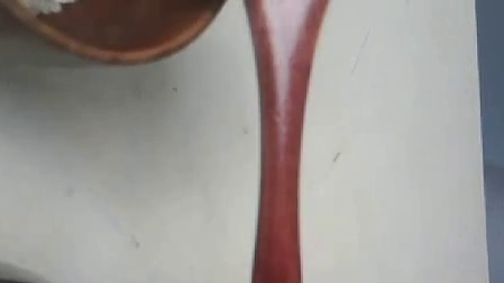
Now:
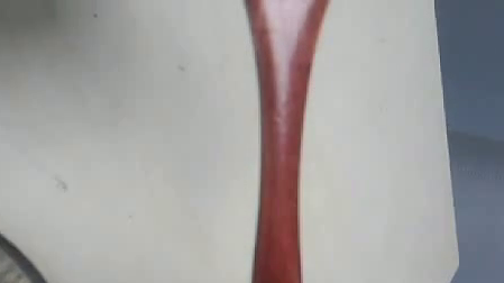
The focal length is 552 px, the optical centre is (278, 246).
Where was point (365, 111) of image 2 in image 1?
[409, 160]
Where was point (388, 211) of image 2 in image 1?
[425, 252]
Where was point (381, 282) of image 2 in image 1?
out of view
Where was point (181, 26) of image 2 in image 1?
[249, 95]
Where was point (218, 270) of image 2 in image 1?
out of view
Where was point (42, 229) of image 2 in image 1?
out of view
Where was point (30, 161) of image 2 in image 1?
[111, 224]
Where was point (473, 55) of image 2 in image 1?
out of view
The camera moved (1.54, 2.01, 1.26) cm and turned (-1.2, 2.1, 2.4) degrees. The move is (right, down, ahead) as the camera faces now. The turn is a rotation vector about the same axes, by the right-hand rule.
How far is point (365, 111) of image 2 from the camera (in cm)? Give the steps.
In image 1: (409, 160)
Lens distortion: small
Without the rotation = (409, 160) rotated by (1.2, -2.1, -2.4) degrees = (384, 144)
Parallax in y = 144 - 111 = 33 px
Pixels from centre = 144 - 246 = -102 px
Depth = (focal length × move down - pixels from centre × move ahead) / parallax = (552 × 2.01 - (-102) × 1.26) / 33 = (1109.52 - (-128.52)) / 33 = 1238.04 / 33 = 37.5 cm
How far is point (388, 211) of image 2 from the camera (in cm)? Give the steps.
In image 1: (425, 252)
Lens distortion: small
Without the rotation = (425, 252) rotated by (1.2, -2.1, -2.4) degrees = (403, 235)
Parallax in y = 235 - 211 = 24 px
Pixels from centre = 235 - 246 = -11 px
Depth = (focal length × move down - pixels from centre × move ahead) / parallax = (552 × 2.01 - (-11) × 1.26) / 24 = (1109.52 - (-13.86)) / 24 = 1123.38 / 24 = 46.8 cm
